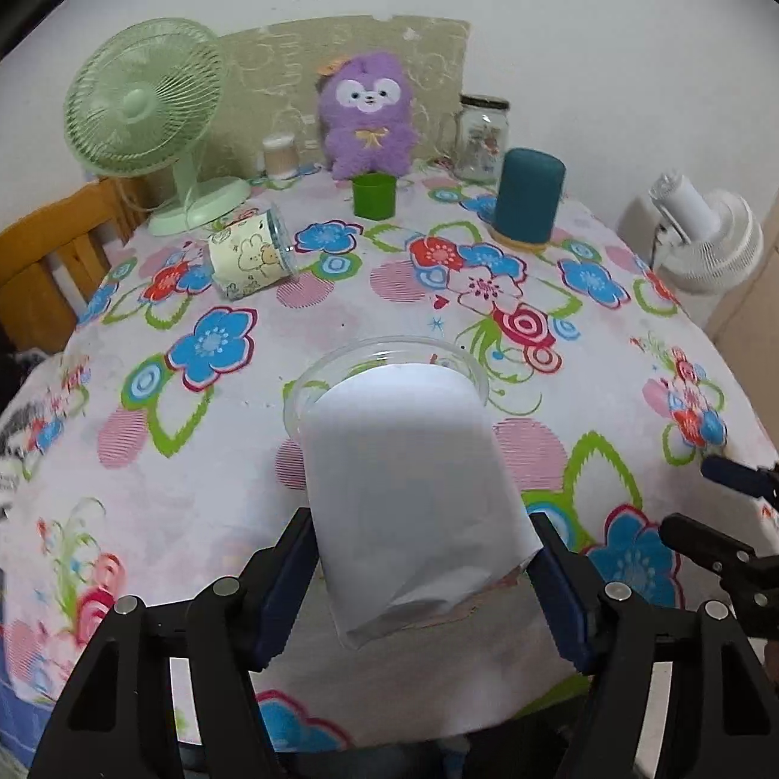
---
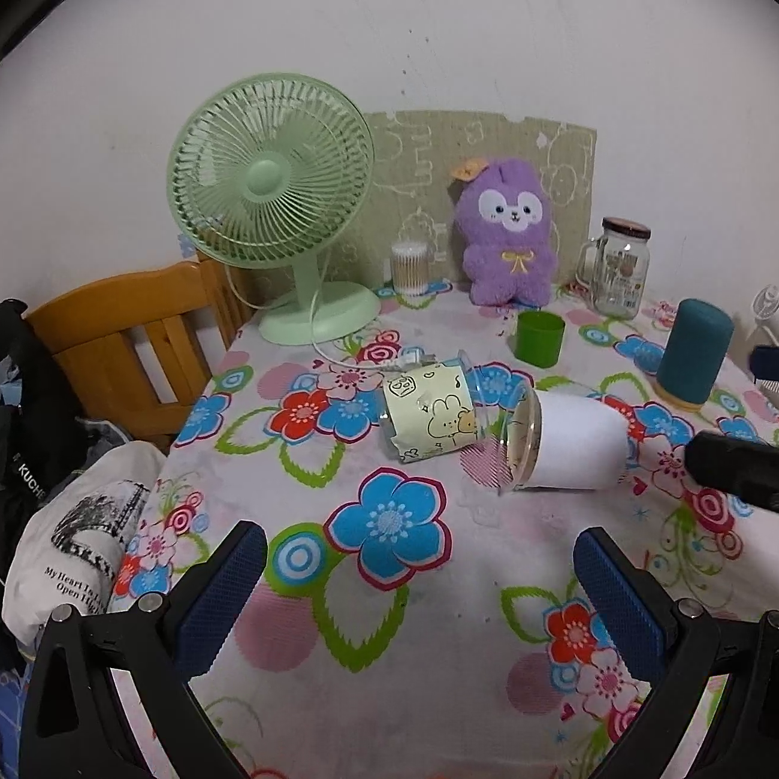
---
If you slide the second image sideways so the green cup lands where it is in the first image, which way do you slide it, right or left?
Left
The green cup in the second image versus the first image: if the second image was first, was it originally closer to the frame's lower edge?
Yes
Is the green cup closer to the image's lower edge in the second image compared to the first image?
Yes
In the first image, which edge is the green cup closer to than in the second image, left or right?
Left
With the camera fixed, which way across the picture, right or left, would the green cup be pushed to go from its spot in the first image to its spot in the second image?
Right
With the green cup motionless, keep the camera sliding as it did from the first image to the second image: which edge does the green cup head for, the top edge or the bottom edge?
The bottom edge
